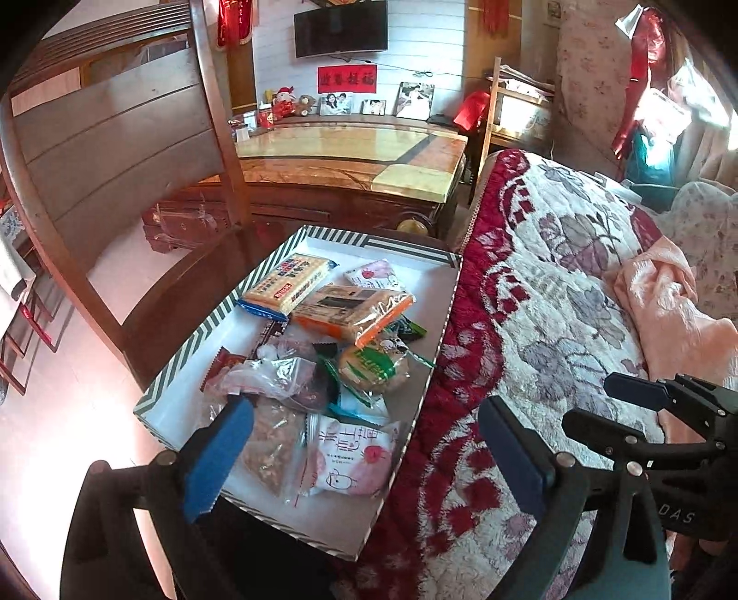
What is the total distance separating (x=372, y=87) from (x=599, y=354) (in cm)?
214.3

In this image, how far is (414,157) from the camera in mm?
718

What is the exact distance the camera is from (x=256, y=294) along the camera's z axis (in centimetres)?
29.2

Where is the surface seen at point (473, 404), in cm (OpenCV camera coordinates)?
(10.4, 8.3, 25.0)

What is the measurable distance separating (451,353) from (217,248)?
40.0cm

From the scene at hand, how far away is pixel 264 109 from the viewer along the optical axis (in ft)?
3.873

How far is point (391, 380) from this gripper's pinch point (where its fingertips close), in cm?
7.6

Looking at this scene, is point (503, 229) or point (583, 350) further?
point (503, 229)

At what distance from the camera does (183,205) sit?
2.885 feet

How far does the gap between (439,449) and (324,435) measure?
0.343ft

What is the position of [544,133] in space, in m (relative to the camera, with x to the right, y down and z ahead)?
(0.918, -0.947, 1.002)

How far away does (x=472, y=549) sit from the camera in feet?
0.504

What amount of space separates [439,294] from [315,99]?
7.339ft

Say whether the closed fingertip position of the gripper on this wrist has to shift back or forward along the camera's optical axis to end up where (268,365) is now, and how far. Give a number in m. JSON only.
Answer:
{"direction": "forward", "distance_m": 0.049}

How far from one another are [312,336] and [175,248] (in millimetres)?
1254

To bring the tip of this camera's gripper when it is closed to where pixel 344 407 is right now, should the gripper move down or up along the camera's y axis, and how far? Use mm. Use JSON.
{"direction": "down", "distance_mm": 34}

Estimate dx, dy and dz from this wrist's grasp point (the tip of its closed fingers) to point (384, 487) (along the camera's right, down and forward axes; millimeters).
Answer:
(13, 76, 31)

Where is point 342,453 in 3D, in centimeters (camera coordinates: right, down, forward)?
(-1.6, 9.6, 18.4)

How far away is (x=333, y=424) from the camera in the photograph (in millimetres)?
202

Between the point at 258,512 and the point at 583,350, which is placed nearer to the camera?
the point at 258,512

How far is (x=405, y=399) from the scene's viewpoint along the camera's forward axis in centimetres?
21.8

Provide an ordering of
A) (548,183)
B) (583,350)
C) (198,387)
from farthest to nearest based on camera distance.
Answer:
(548,183)
(583,350)
(198,387)

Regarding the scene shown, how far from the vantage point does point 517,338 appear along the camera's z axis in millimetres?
300

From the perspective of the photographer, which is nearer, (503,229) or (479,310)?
(479,310)

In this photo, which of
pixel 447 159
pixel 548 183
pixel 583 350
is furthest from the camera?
pixel 447 159

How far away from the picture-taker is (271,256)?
0.336m

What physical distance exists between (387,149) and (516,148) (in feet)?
2.871
